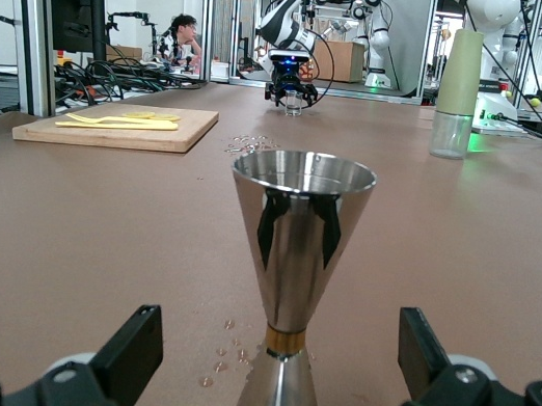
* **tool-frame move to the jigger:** Right 9 mm; up 57 mm; back 50 mm
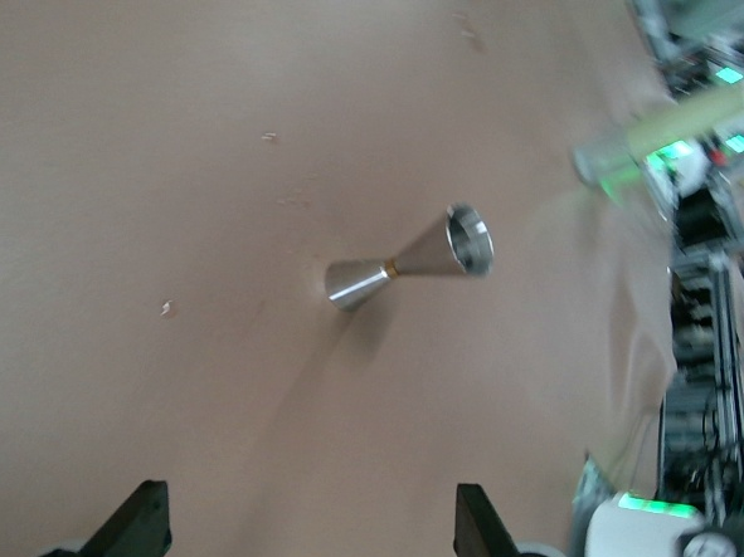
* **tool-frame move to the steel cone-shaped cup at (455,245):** Right 78 mm; up 88 mm; forward 147 mm
